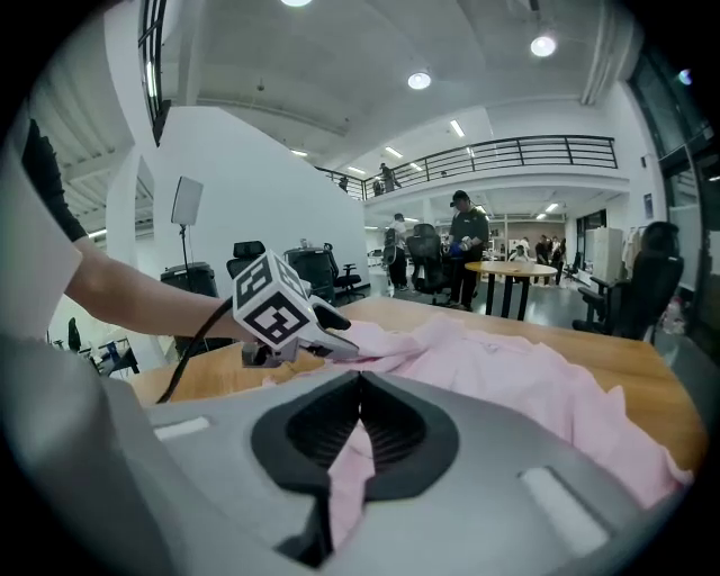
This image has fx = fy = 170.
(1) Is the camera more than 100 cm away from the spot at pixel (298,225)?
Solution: Yes
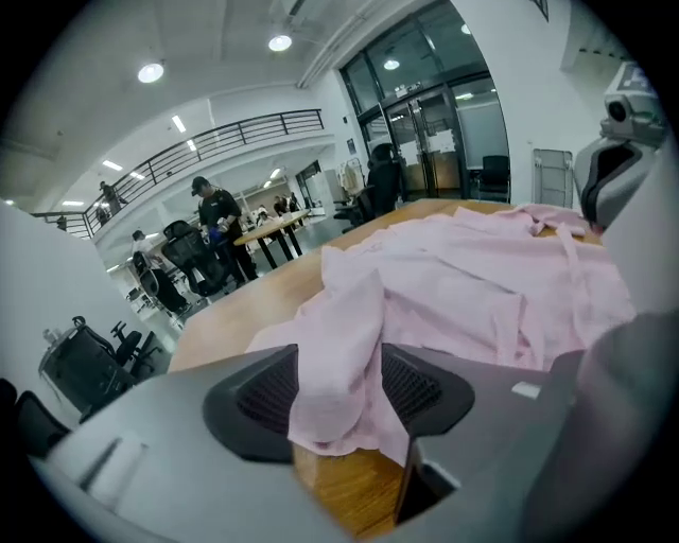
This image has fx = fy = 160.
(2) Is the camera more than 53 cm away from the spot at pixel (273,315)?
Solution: No
